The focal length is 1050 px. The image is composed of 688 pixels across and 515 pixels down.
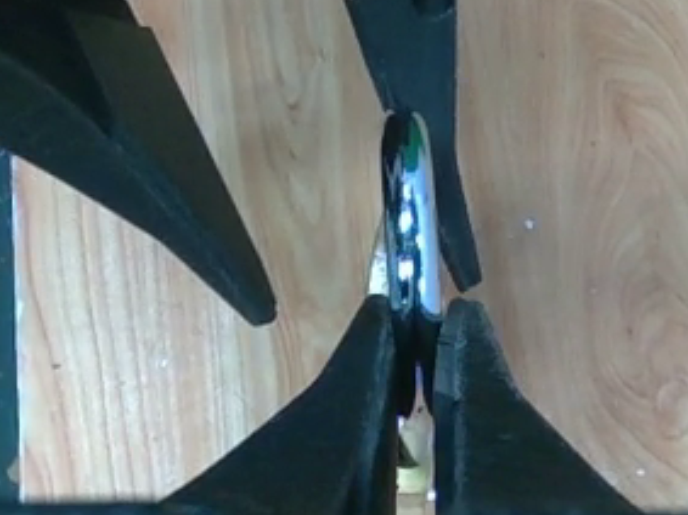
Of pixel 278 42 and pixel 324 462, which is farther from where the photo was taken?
pixel 278 42

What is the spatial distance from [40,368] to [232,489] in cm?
21.4

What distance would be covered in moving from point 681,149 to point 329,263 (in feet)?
0.334

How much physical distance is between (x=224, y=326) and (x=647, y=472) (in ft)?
0.377

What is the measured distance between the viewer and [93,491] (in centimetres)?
27.4

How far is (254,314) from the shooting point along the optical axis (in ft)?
0.777

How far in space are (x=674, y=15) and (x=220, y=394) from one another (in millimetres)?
166

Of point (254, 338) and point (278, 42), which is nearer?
point (254, 338)

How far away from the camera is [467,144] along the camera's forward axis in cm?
28.9

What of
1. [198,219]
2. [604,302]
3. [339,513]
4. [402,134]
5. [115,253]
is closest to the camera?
[339,513]

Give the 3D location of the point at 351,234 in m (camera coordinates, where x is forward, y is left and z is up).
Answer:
(0.285, -0.003, 0.007)

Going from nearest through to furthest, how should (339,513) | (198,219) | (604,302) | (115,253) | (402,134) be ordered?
(339,513)
(402,134)
(198,219)
(604,302)
(115,253)

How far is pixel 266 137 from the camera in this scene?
0.297 m

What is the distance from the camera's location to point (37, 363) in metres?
0.286

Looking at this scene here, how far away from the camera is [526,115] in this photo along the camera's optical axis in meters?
0.289

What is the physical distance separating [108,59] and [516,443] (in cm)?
12.8

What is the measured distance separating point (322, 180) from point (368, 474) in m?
0.209

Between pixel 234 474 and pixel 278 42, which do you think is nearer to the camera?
pixel 234 474

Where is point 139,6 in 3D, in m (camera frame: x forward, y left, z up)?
(0.315, 0.060, 0.075)

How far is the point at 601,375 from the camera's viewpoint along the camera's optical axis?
0.265 meters

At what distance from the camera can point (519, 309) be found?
10.75 inches

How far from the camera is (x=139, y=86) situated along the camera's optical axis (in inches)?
8.08

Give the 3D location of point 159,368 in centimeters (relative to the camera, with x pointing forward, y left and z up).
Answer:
(28.2, 4.7, -2.8)
